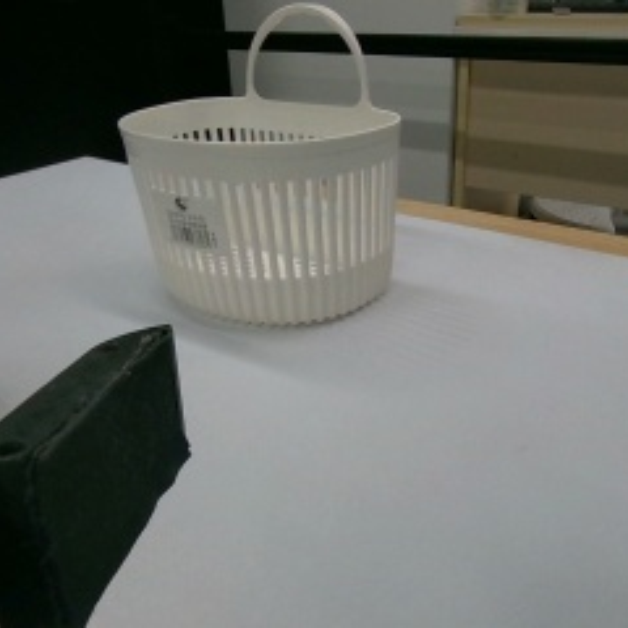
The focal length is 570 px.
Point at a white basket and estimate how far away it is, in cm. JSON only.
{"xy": [265, 174], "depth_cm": 26.2}
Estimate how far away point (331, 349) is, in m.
0.291
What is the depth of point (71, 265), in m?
0.389
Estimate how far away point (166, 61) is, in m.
1.435
